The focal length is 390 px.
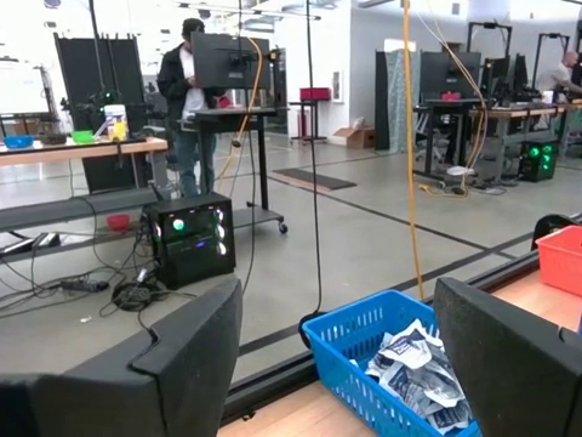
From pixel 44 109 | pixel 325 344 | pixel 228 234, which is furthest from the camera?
pixel 44 109

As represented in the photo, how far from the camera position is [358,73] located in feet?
16.67

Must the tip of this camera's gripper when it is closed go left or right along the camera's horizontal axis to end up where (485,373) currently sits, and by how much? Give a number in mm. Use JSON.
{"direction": "right", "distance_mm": 28}

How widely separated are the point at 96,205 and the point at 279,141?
394.1 cm

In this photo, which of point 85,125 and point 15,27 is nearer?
point 85,125

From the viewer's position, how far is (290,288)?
206.4 centimetres

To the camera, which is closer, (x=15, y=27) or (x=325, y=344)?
(x=325, y=344)

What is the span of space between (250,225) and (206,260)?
1.689 feet

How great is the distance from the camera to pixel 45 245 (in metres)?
2.32

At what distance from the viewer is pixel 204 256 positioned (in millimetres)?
2259

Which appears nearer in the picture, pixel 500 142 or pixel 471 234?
pixel 471 234

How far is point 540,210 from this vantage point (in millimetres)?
2986

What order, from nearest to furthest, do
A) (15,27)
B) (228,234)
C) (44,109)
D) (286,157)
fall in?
(228,234)
(44,109)
(15,27)
(286,157)

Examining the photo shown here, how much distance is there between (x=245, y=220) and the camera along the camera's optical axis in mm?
2728

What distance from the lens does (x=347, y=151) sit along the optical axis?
528.3 cm

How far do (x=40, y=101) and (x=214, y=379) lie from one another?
3.47 meters

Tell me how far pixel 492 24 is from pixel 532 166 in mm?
1430

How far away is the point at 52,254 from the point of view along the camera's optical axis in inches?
94.96

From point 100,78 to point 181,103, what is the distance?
588 mm

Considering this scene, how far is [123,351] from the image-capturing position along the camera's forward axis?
6.5 centimetres

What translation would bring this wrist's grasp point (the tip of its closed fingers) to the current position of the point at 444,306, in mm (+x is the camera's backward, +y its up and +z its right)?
(10, -2, 26)

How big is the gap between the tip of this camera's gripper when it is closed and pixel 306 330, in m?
0.22

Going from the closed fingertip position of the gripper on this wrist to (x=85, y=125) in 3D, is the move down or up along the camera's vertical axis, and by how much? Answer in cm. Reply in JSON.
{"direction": "up", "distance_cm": 59.1}

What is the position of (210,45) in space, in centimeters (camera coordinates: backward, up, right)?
(-215.6, 94.4, -44.0)

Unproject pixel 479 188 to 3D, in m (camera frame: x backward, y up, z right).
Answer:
(-3.610, 0.277, 1.759)

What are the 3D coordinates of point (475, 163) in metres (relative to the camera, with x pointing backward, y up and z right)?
(-3.668, 0.522, 1.751)

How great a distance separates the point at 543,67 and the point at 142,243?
4347 millimetres
